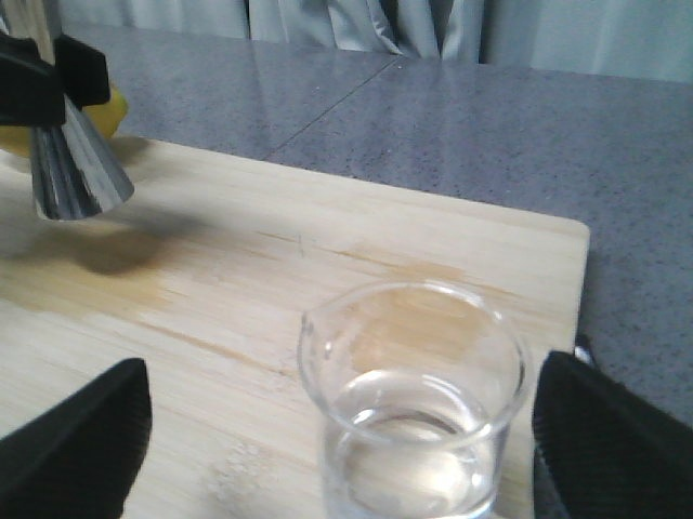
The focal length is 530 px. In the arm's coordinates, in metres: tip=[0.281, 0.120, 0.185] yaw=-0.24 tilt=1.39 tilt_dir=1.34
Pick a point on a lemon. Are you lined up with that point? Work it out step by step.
Lemon: pixel (106, 116)
Spot straight below the gripper: (364, 516)
Error right in the image ~ -0.143 m
Error up in the image ~ 0.237 m
Image right, in the arm's axes = (cos(yaw), sin(yaw)) = (cos(-0.24), sin(-0.24)) = (0.971, -0.238)
Image up, in the arm's axes = (-sin(yaw), cos(yaw)) = (0.238, 0.971)
Move = error right * image right + error up * image up = -0.143 * (0.971, -0.238) + 0.237 * (0.238, 0.971) = (-0.082, 0.264) m
New position = tip + move = (0.281, 0.120) + (-0.082, 0.264) = (0.199, 0.384) m
Distance to move = sqrt((-0.082)**2 + 0.264**2) = 0.276 m
Lined up (within 0.02 m)? 0.276 >= 0.02, so no
